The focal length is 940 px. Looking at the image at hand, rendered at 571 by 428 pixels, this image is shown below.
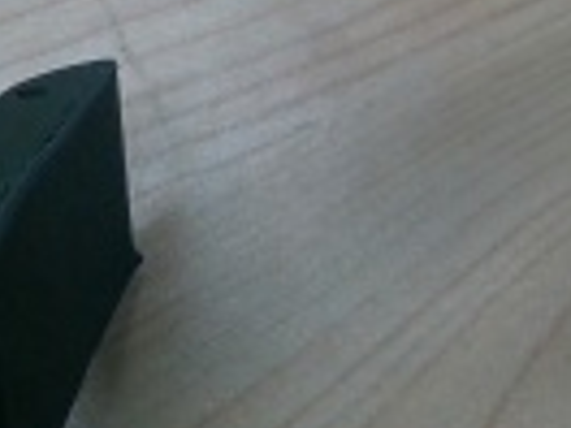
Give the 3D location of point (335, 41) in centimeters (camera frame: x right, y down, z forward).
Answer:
(0.6, -2.2, 11.7)

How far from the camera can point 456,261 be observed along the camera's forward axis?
0.105 meters

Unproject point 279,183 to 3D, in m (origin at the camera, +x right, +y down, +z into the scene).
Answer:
(-0.001, -0.004, 0.110)

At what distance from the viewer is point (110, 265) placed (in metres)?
0.092

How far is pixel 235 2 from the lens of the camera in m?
0.120

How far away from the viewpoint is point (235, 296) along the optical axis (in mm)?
106

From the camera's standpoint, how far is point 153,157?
0.369ft

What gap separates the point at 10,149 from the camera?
3.00 inches

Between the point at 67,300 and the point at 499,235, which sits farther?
the point at 499,235

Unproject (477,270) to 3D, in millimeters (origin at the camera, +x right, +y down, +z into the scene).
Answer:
(22, 6, 105)

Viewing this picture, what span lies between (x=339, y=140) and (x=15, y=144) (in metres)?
0.045

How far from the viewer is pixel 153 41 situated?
0.118m

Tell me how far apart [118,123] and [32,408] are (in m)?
0.027

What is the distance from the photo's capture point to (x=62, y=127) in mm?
79

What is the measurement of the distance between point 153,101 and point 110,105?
28 mm

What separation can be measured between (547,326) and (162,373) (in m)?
0.042

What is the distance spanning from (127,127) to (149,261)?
17 mm

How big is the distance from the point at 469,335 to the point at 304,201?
24mm

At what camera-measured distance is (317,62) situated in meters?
0.116
